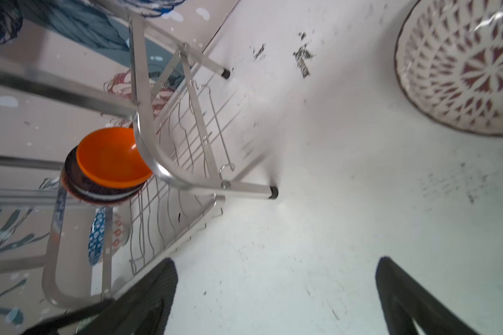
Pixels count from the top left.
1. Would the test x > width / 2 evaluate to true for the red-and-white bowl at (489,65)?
Yes
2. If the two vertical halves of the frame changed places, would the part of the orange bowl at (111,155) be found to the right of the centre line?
Yes
